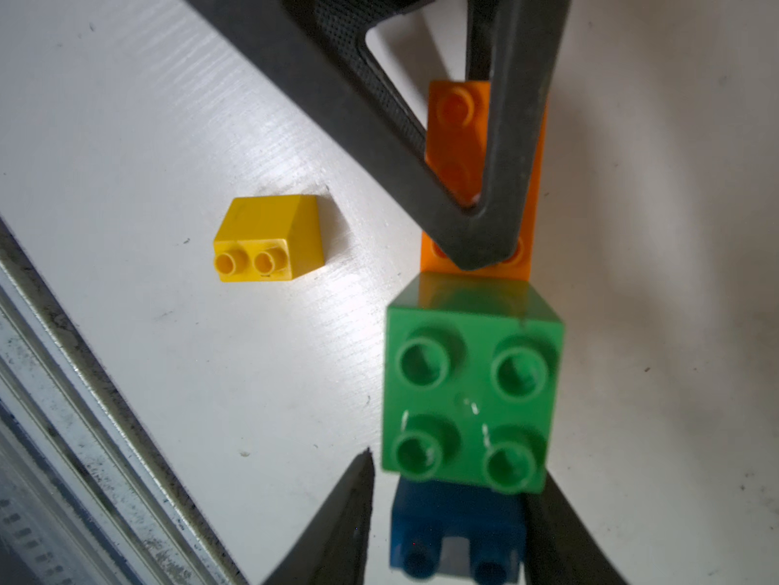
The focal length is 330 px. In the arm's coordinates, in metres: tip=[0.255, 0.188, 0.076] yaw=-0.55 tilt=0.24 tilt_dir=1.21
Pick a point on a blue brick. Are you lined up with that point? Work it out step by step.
Blue brick: at (454, 532)
Spot straight below the gripper: (437, 475)
Error right in the picture ≈ 0.005 m
Error up in the picture ≈ 0.007 m, ignoring height (the point only appears below the landing spot because of the viewpoint)
Picture right, in the arm's axes = (cos(yaw), sin(yaw)) = (cos(-0.55), sin(-0.55)) = (0.853, -0.523)
Picture up, in the arm's axes = (-sin(yaw), cos(yaw)) = (0.523, 0.853)
Move = error right × picture right + error up × picture up = 0.005 × (0.853, -0.523) + 0.007 × (0.523, 0.853) = (0.008, 0.003) m
Goal = tip + move = (0.255, 0.188) + (0.008, 0.003) = (0.263, 0.191) m
Length of the move = √(0.008² + 0.003²) = 0.009 m
Lined up (within 0.02 m)? 0.009 < 0.02, so yes
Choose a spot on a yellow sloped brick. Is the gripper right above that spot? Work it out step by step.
Yellow sloped brick: at (267, 238)
Spot straight below the gripper: (437, 475)
Error right in the picture ≈ -0.069 m
Error up in the picture ≈ 0.060 m
Picture right, in the arm's axes = (cos(yaw), sin(yaw)) = (cos(-0.55), sin(-0.55)) = (0.853, -0.523)
Picture up, in the arm's axes = (-sin(yaw), cos(yaw)) = (0.523, 0.853)
Move = error right × picture right + error up × picture up = -0.069 × (0.853, -0.523) + 0.060 × (0.523, 0.853) = (-0.027, 0.087) m
Goal = tip + move = (0.255, 0.188) + (-0.027, 0.087) = (0.228, 0.275) m
Length of the move = √((-0.027)² + 0.087²) = 0.091 m
Lined up (within 0.02 m)? 0.091 ≥ 0.02, so no
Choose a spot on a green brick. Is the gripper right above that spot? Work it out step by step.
Green brick: at (469, 395)
Spot straight below the gripper: (437, 475)
Error right in the picture ≈ 0.007 m
Error up in the picture ≈ 0.037 m
Picture right, in the arm's axes = (cos(yaw), sin(yaw)) = (cos(-0.55), sin(-0.55)) = (0.853, -0.523)
Picture up, in the arm's axes = (-sin(yaw), cos(yaw)) = (0.523, 0.853)
Move = error right × picture right + error up × picture up = 0.007 × (0.853, -0.523) + 0.037 × (0.523, 0.853) = (0.025, 0.028) m
Goal = tip + move = (0.255, 0.188) + (0.025, 0.028) = (0.280, 0.216) m
Length of the move = √(0.025² + 0.028²) = 0.038 m
Lined up (within 0.02 m)? 0.038 ≥ 0.02, so no
